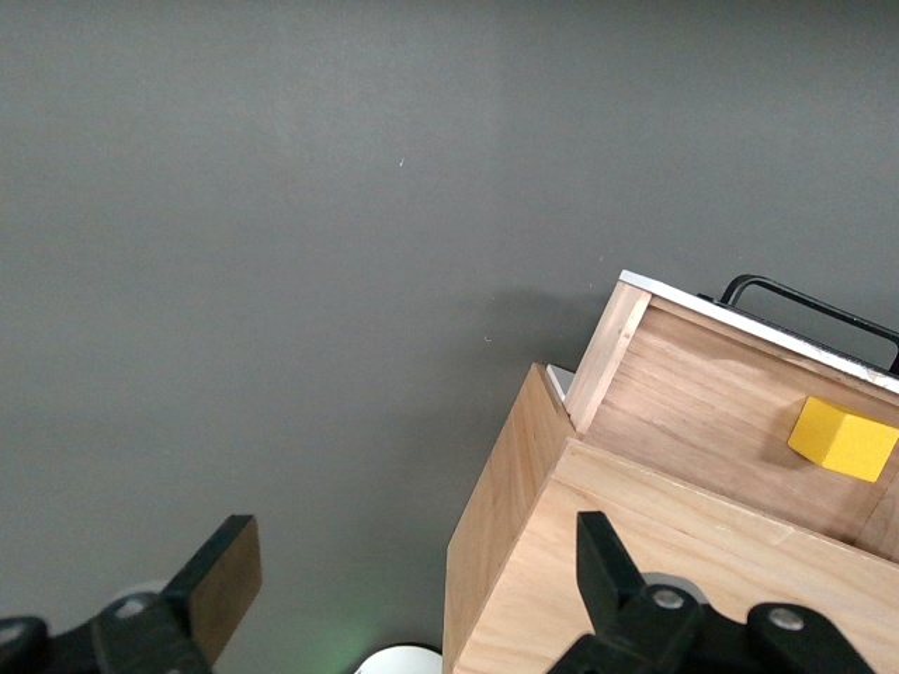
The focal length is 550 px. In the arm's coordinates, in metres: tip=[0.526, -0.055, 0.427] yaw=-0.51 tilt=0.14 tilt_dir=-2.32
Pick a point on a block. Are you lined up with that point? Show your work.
Block: at (844, 441)
Going straight down, the gripper lands at: (457, 310)
Gap right in the image ≈ 0.318 m
Gap up in the image ≈ -0.085 m
Image right, in the arm's axes = (cos(yaw), sin(yaw)) = (cos(-0.51), sin(-0.51)) = (0.873, -0.488)
Image up, in the arm's axes = (-sin(yaw), cos(yaw)) = (0.488, 0.873)
Move = gap right × image right + gap up × image up = 0.318 × (0.873, -0.488) + (-0.085) × (0.488, 0.873) = (0.236, -0.229) m
Target = tip + move = (0.526, -0.055) + (0.236, -0.229) = (0.762, -0.284) m
Length of the move = √(0.236² + (-0.229)²) = 0.329 m
Lined up (within 0.02 m)? 0.329 ≥ 0.02, so no
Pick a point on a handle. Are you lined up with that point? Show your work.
Handle: at (747, 280)
Going straight down, the gripper lands at: (457, 310)
Gap right in the image ≈ 0.234 m
Gap up in the image ≈ 0.046 m
Image right, in the arm's axes = (cos(yaw), sin(yaw)) = (cos(-0.51), sin(-0.51)) = (0.873, -0.488)
Image up, in the arm's axes = (-sin(yaw), cos(yaw)) = (0.488, 0.873)
Move = gap right × image right + gap up × image up = 0.234 × (0.873, -0.488) + 0.046 × (0.488, 0.873) = (0.227, -0.074) m
Target = tip + move = (0.526, -0.055) + (0.227, -0.074) = (0.753, -0.129) m
Length of the move = √(0.227² + (-0.074)²) = 0.239 m
Lined up (within 0.02 m)? 0.239 ≥ 0.02, so no
